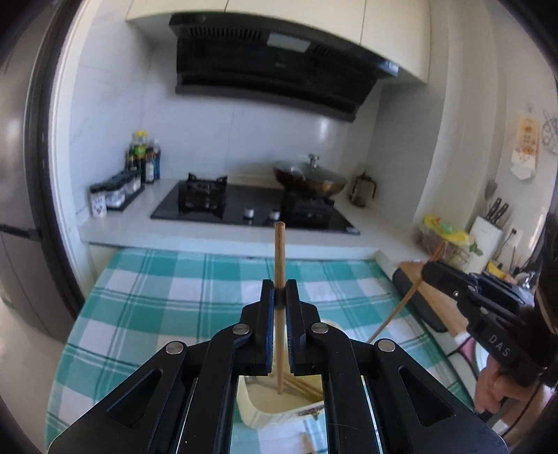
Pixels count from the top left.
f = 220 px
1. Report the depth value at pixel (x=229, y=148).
101.1cm
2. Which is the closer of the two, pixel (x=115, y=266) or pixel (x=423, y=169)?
Pixel (x=115, y=266)
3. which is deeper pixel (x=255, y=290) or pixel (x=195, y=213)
Pixel (x=195, y=213)
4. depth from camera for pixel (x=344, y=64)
68.0cm
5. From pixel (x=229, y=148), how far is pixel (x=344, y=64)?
68.6cm
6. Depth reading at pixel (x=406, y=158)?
83.6cm
